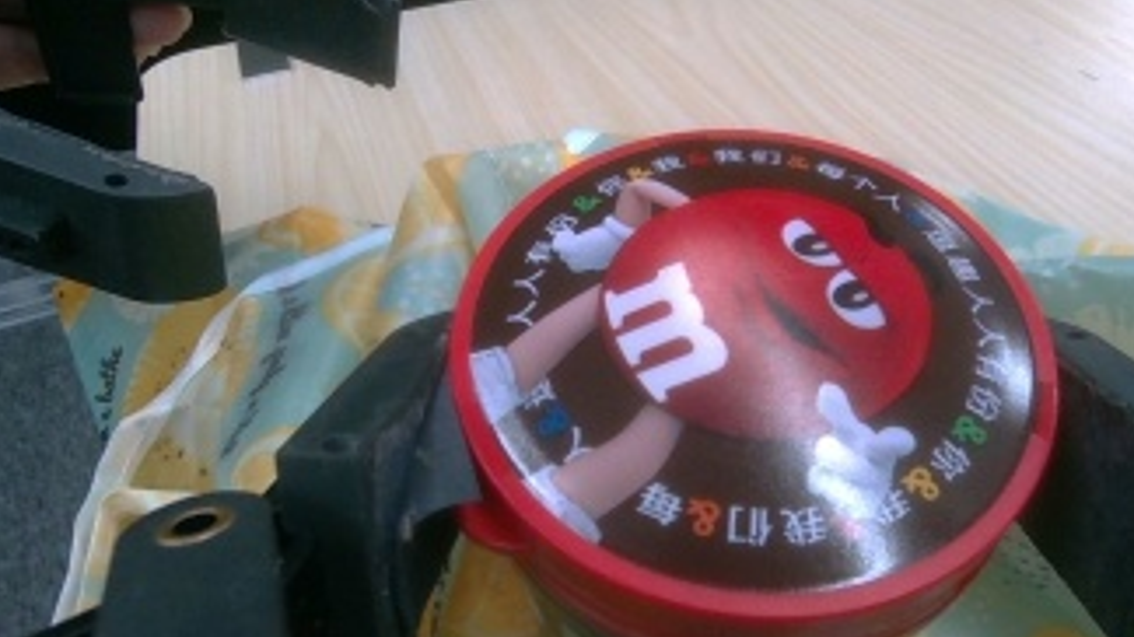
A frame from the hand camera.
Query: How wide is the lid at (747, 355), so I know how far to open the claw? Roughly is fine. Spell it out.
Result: Five centimetres.
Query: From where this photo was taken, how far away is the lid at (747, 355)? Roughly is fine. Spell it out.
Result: Seven centimetres.
